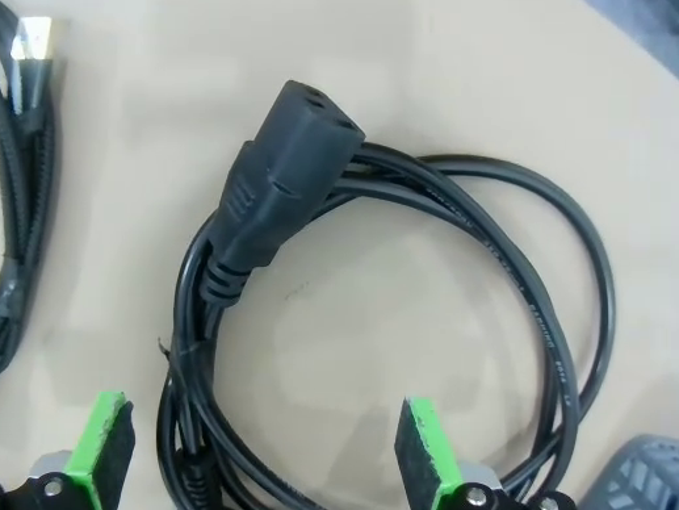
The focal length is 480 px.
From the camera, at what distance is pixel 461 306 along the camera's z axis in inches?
6.13

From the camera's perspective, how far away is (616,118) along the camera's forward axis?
0.147m

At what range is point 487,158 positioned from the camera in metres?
0.142

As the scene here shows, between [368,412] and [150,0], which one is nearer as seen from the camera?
[150,0]

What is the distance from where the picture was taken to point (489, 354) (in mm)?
162

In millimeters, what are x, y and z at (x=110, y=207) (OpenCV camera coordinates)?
(-69, -15, 133)

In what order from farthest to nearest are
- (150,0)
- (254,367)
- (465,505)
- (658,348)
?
1. (658,348)
2. (254,367)
3. (150,0)
4. (465,505)

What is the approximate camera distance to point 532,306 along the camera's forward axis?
147 mm

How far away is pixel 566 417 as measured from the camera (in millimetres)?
153

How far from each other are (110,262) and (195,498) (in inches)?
3.22

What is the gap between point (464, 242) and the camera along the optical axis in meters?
0.150

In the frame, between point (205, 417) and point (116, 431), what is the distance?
0.028m

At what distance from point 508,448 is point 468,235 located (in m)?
0.091

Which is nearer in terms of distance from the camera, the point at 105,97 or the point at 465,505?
the point at 465,505

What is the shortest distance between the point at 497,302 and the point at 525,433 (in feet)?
0.201

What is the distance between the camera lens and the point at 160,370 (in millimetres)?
148

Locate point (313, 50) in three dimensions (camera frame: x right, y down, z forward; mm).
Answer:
(-7, -59, 130)
